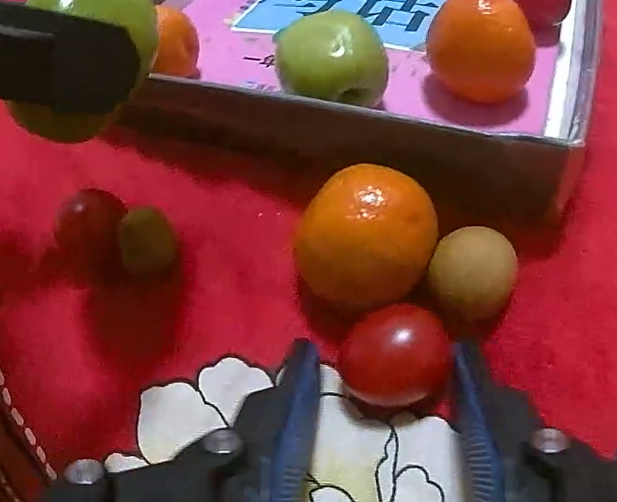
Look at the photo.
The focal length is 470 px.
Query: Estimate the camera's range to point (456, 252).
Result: Around 11.8 centimetres.
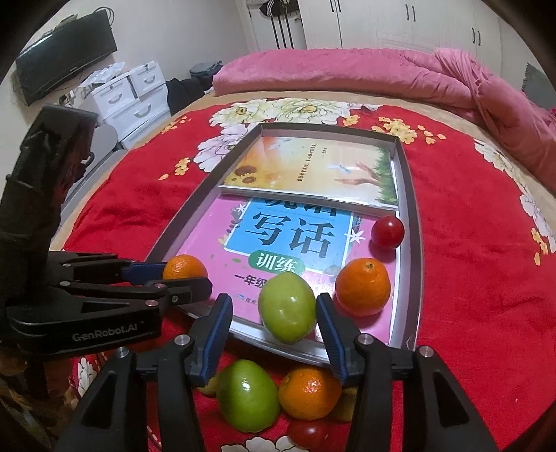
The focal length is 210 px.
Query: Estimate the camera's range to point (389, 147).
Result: Around 25.7 centimetres.
